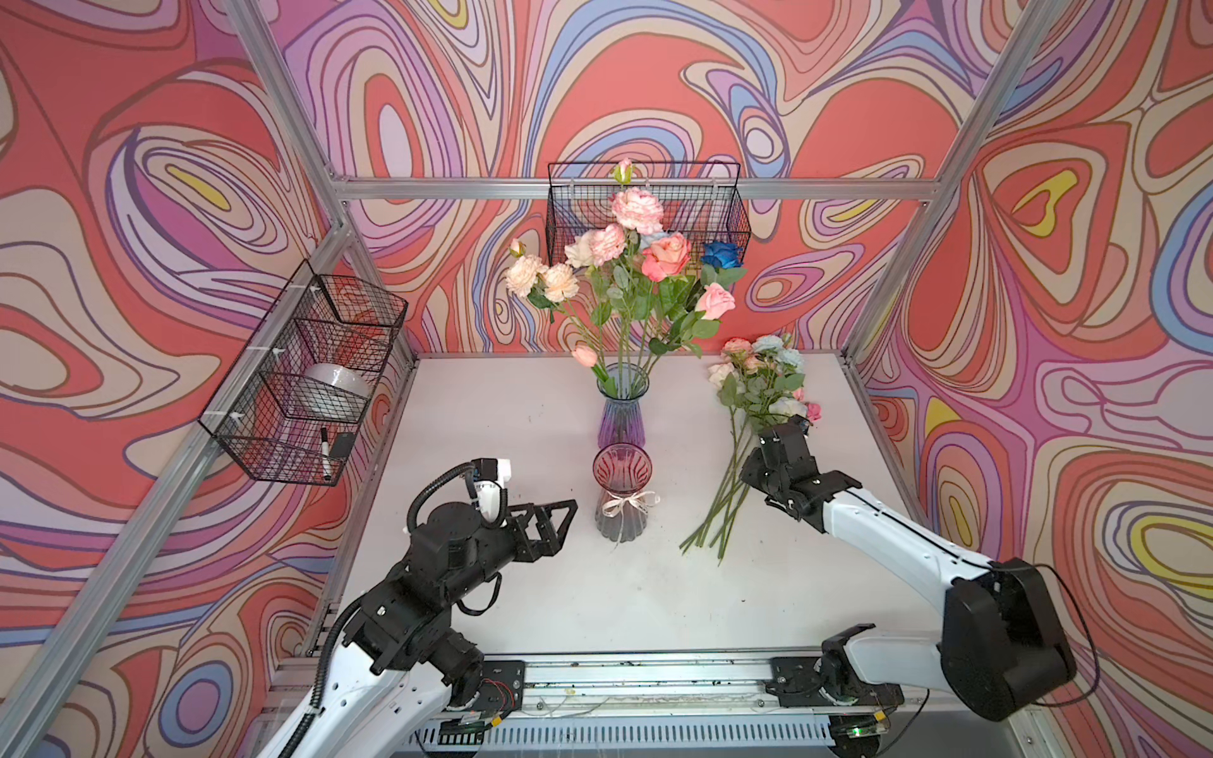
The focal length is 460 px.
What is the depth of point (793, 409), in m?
1.039
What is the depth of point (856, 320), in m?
1.224
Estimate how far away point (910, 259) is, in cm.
104.0
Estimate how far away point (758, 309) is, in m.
1.194
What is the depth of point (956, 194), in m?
0.919
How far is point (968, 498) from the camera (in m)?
0.872
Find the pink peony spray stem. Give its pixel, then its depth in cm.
(633, 211), 66.0 cm
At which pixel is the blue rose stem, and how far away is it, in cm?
(721, 263), 79.4 cm
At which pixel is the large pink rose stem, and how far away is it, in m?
(663, 264), 0.735 m
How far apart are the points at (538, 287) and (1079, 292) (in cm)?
81.0
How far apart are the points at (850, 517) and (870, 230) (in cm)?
74.5
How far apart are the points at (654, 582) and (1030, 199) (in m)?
0.900
